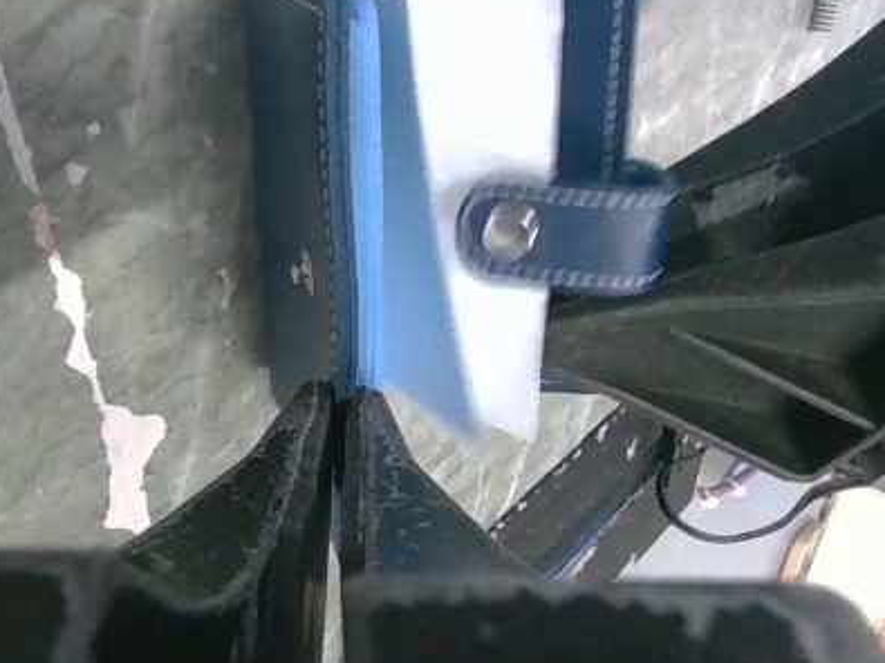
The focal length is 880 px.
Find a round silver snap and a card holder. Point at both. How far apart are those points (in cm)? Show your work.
Round silver snap: pixel (509, 229), depth ≈ 16.0 cm
Card holder: pixel (579, 222), depth ≈ 16.0 cm
Offset in the image plane ≈ 1.3 cm
Depth offset = 16.0 − 16.0 = 0.0 cm
Straight-line distance = √(offset in the image plane² + depth offset²) = √(1.3² + 0.0²) = 1.3 cm
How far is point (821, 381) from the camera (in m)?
0.180
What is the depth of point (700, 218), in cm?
18.5
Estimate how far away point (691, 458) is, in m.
0.471
